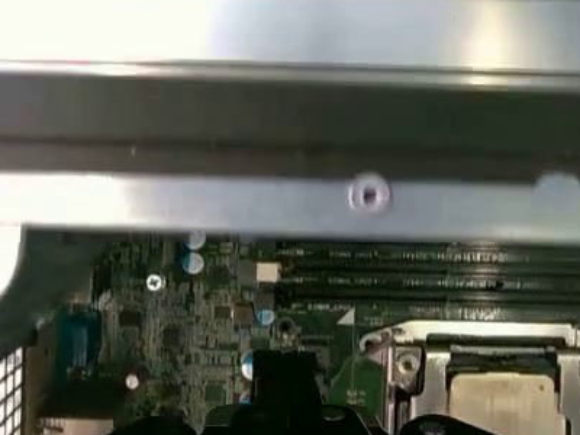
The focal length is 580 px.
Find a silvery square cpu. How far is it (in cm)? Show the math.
Pixel: (506, 393)
Opposite edges: (451, 380), (565, 421)
Span in the image = sqrt((565 - 451)^2 + (421 - 380)^2) = 121 px
Real span: about 4.5 cm
Depth = focal length * real span / span in the image = 580 * 4.5 / 121 = 21.6 cm
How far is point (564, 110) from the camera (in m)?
0.068
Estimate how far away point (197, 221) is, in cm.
6.9
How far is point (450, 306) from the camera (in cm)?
21.5
